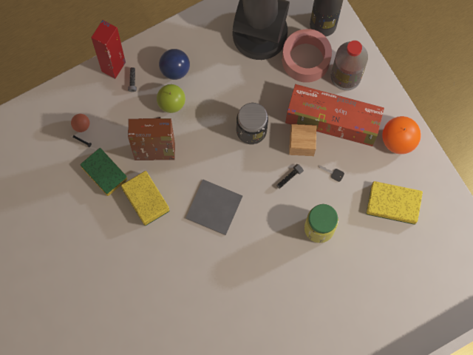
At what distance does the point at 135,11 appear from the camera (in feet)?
11.236

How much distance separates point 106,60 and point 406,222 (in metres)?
0.715

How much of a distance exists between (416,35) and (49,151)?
150.1cm

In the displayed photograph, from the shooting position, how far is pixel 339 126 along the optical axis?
2.270 meters

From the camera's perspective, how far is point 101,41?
2.185 meters

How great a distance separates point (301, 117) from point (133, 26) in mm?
1262

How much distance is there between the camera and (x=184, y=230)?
7.495 feet

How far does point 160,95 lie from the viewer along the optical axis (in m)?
2.309

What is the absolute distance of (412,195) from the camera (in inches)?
89.83

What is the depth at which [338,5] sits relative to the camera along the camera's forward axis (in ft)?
7.429

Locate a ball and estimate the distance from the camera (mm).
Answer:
(174, 63), 2312 mm

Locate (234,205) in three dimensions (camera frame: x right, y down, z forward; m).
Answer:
(-0.004, 0.060, 2.294)

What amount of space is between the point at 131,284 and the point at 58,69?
50.85 inches

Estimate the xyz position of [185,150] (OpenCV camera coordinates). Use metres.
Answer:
(-0.109, -0.058, 2.330)

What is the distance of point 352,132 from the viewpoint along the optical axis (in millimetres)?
2281
